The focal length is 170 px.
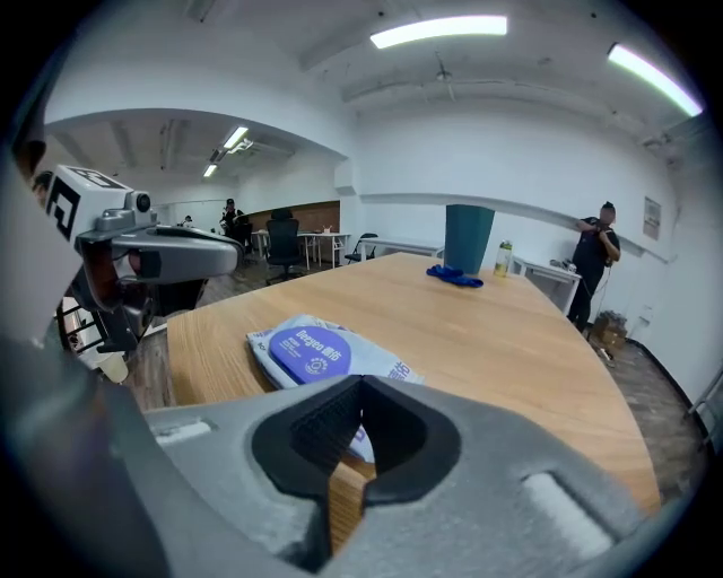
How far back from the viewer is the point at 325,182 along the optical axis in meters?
3.097

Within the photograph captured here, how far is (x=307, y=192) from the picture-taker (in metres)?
3.391

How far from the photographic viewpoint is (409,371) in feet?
0.558

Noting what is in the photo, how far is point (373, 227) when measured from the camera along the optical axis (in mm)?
3005

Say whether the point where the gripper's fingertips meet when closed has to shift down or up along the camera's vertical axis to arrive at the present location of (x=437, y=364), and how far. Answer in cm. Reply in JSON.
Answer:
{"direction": "down", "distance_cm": 4.4}

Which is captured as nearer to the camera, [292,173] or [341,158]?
[341,158]

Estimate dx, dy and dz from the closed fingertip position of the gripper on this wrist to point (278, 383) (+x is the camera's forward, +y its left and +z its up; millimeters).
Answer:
(37, 79, -37)

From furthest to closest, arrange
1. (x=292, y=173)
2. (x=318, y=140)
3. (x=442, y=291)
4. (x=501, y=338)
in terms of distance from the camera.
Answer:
(x=292, y=173) > (x=318, y=140) > (x=442, y=291) > (x=501, y=338)

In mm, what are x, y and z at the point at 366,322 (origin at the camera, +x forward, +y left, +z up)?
(299, 0, -56)

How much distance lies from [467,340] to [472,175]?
2678mm

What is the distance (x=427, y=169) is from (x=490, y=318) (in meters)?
2.693

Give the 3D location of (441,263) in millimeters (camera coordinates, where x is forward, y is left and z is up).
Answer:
(874, -403, 147)

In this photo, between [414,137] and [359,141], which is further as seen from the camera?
[359,141]

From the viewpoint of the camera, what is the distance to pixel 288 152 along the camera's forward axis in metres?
3.137

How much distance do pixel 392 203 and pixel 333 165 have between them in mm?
1504

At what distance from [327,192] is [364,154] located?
42.55 inches

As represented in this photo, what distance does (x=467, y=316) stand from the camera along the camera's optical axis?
1.080 ft

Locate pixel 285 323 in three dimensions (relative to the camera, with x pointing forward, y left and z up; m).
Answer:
(0.232, 0.119, -0.048)

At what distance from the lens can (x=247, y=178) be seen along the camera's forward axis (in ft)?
14.260

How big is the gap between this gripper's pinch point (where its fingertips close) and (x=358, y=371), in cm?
5.4

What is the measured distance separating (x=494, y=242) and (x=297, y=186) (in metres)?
4.118

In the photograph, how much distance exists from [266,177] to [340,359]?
5.737 metres

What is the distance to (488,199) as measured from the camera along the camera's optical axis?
1903 millimetres

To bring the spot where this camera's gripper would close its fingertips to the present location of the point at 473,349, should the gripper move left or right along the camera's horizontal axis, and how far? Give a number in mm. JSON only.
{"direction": "right", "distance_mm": 173}

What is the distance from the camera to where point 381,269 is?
0.668 metres

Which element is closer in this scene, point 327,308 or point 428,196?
point 327,308

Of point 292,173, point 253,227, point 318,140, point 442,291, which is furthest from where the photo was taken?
point 253,227
